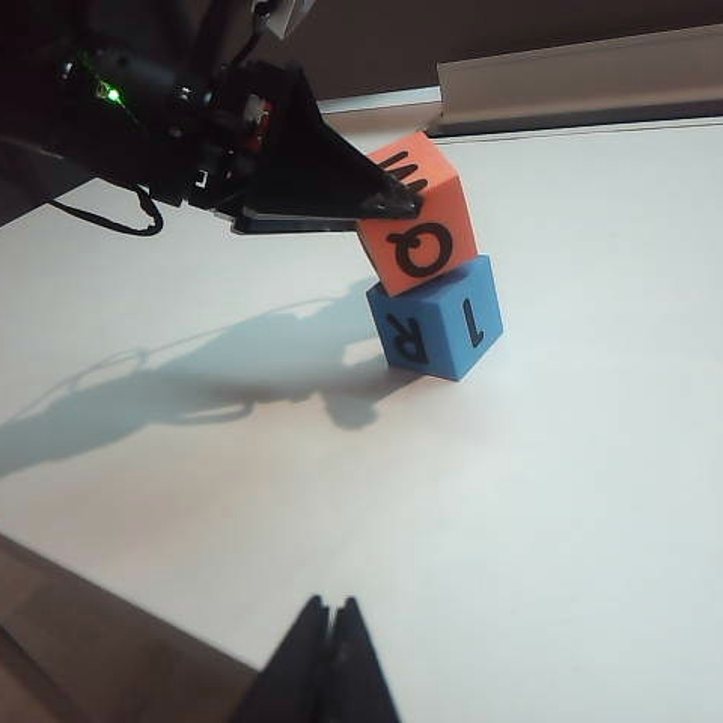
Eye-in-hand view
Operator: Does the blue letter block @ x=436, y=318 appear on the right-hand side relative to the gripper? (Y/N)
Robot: Y
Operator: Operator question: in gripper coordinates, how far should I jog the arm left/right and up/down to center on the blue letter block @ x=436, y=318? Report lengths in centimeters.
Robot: right by 2.3 centimeters, down by 8.4 centimeters
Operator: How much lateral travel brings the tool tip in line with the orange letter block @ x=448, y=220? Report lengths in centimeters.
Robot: right by 2.8 centimeters
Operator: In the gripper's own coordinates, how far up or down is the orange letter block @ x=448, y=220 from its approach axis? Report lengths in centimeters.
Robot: down by 3.8 centimeters
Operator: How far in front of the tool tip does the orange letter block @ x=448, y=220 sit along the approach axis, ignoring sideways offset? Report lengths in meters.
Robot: 0.265 meters
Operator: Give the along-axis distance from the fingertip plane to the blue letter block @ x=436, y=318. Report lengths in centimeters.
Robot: 24.8 centimeters
